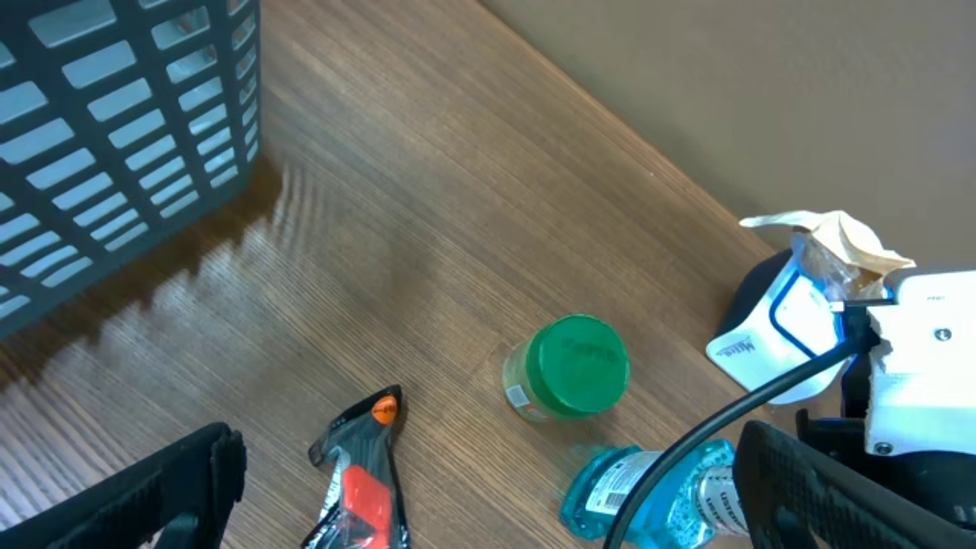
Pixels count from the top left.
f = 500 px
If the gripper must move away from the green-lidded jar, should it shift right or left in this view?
Left.
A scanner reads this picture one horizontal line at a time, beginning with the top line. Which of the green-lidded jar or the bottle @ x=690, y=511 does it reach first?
The green-lidded jar.
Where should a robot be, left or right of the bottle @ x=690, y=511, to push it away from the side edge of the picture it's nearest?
Right.
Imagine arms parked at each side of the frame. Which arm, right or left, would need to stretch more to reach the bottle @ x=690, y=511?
Left.
